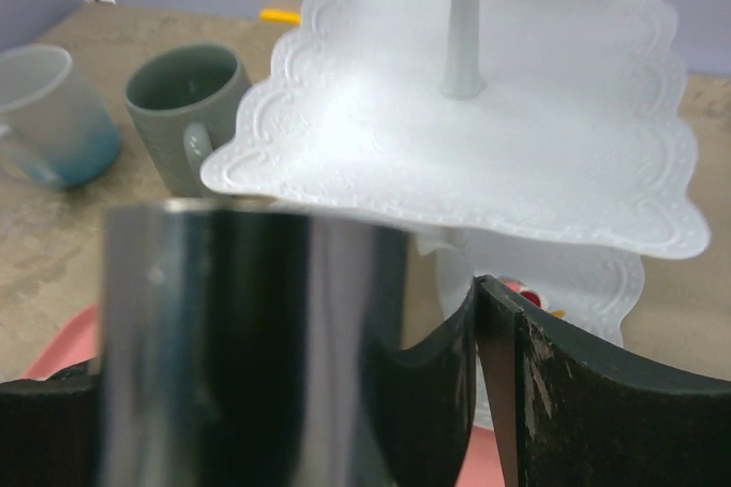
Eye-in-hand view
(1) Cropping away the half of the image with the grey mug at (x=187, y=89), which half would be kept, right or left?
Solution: right
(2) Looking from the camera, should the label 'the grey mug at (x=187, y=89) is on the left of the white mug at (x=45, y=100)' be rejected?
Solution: yes
